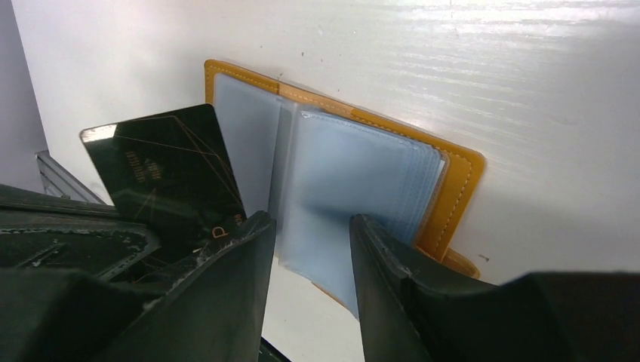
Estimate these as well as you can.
Is the breadth of the thin dark credit card @ column 158, row 154 smaller than 24 millimeters? Answer: No
From this vantage point, how far off is the thin dark credit card @ column 158, row 154 in millimetres? Number only. Answer: 141
